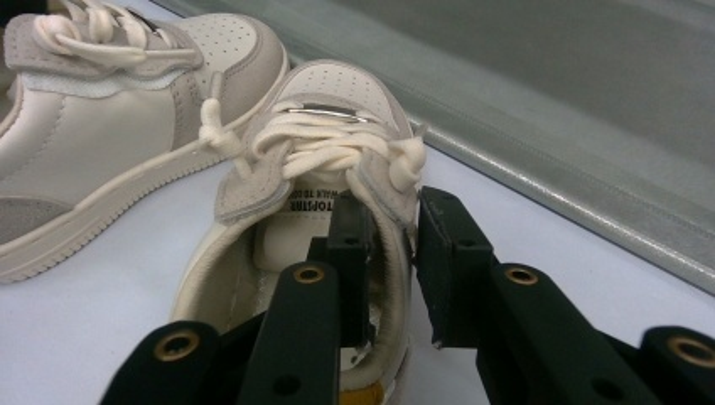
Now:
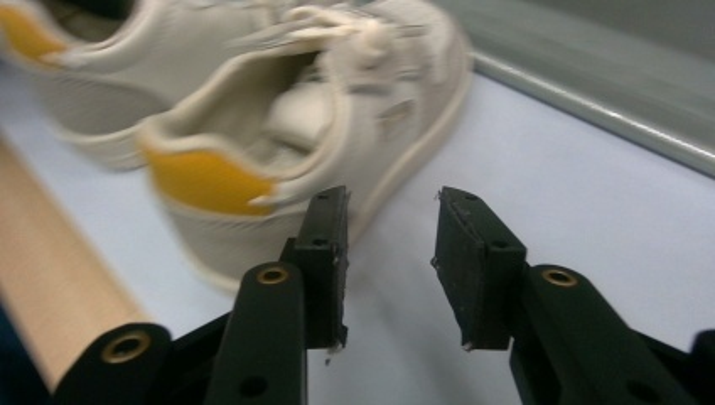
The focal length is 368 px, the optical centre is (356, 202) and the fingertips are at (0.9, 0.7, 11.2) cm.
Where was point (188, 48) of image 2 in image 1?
[87, 144]
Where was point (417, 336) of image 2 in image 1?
out of view
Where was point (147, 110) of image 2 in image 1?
[38, 219]
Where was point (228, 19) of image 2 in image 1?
[142, 103]
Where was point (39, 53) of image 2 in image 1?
out of view
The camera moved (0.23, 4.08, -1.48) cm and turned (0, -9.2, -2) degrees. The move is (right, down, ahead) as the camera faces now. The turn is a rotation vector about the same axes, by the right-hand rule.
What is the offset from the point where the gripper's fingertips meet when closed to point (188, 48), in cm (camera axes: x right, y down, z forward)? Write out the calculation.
Same point in image 1: (87, 144)
Lens distortion: small
With the camera's turn undone = (87, 144) rotated by (0, 9.2, 2) degrees = (171, 142)
Shift in y = 142 - 48 = 94 px
Pixels from centre = 142 - 202 = -60 px
Depth = (focal length · move down - pixels from centre · move ahead) / shift = (368 · 4.08 - (-60) · (-1.48)) / 94 = (1501.44 - 88.8) / 94 = 1412.64 / 94 = 15.0 cm
Right of the camera ≈ -7.0 cm
Down from the camera ≈ -6.3 cm
Offset = (right, down, depth) - fingertips = (-7.0, -6.3, 15.0) - (0.9, 0.7, 11.2) = (-7.9, -7.0, 3.8) cm
Is that point where the fingertips would close? no
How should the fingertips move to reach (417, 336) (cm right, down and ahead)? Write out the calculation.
Same point in image 1: out of view, so can't triangulate
Depth by eye ≈ 12.5 cm
Right of the camera = (x - centre x) · depth / focal length = (417 - 356) · 12.5 / 368 = 2.1 cm
Down from the camera = (y - centre y) · depth / focal length = (336 - 202) · 12.5 / 368 = 4.6 cm
Offset = (right, down, depth) - fingertips = (2.1, 4.6, 12.5) - (0.9, 0.7, 11.2) = (1.2, 3.9, 1.3) cm
Is that point where the fingertips would close? no
